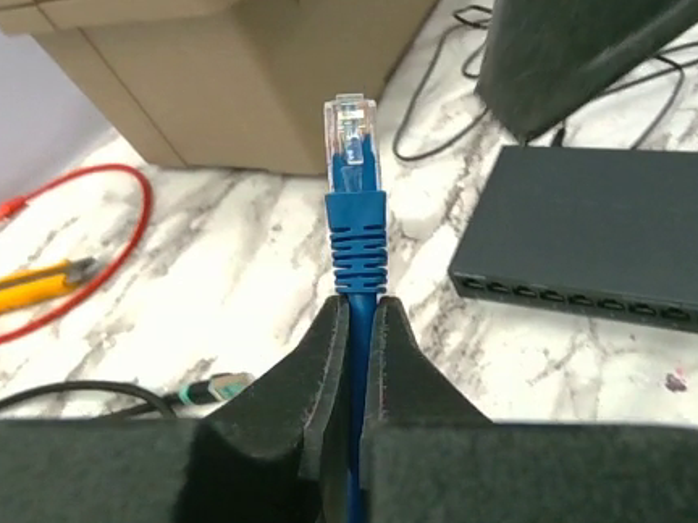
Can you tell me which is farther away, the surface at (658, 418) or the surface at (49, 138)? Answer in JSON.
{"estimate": "surface at (49, 138)"}
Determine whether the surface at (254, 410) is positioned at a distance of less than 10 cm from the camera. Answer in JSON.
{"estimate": true}
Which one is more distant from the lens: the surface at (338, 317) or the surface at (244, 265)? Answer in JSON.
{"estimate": "surface at (244, 265)"}
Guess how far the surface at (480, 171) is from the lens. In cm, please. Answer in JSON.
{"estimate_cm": 41.1}
